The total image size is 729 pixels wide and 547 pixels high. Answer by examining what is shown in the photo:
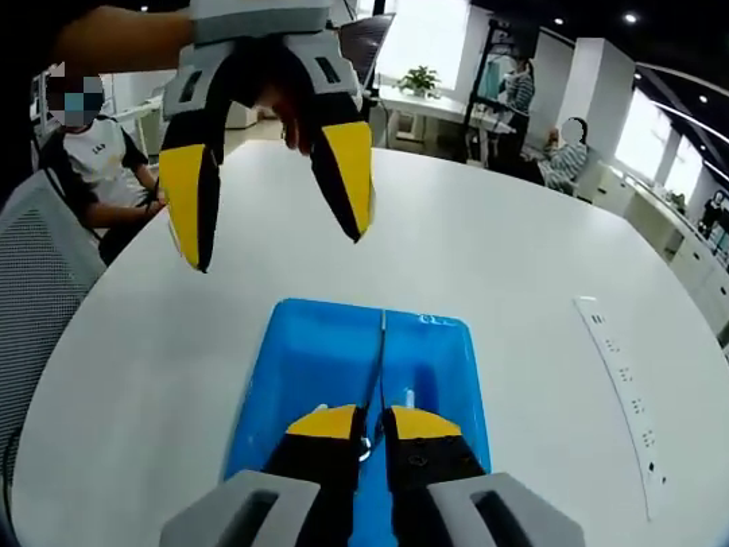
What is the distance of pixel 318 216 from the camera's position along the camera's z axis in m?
0.355

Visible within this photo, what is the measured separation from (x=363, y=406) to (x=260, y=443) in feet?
0.246

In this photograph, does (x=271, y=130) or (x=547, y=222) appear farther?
(x=271, y=130)

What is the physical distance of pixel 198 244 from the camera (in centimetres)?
9.1

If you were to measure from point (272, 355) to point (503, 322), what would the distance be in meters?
0.210

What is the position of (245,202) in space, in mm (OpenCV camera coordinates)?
(-166, -99, 366)

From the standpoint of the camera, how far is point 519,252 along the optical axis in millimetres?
351

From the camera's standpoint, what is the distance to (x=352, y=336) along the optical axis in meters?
0.184

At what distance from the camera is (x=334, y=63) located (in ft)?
0.384

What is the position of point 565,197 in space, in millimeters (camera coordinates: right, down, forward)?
(551, -215, 623)

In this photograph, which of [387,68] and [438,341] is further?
[387,68]

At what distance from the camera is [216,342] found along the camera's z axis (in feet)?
0.651

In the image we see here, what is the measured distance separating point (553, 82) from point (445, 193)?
4.280 meters

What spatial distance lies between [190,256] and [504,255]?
1.158ft

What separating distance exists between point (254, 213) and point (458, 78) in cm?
413.4

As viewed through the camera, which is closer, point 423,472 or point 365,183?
point 423,472

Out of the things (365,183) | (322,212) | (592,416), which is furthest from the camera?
(322,212)

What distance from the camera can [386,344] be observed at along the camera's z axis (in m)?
0.188

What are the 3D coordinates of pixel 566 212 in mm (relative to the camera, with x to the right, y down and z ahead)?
(467, -146, 530)

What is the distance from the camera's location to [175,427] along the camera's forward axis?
14.0 cm

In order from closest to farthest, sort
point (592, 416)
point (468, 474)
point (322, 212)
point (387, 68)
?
point (468, 474), point (592, 416), point (322, 212), point (387, 68)

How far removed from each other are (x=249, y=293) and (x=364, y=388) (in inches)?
5.26

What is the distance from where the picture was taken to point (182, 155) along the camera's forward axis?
90mm
